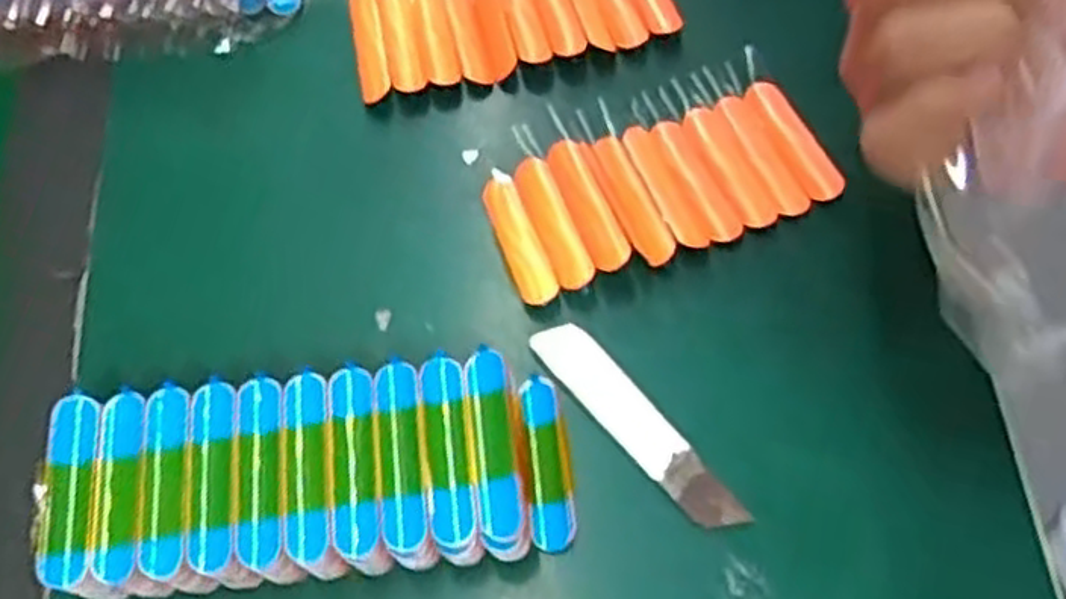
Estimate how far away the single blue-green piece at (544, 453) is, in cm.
36.7
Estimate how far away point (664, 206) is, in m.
0.41
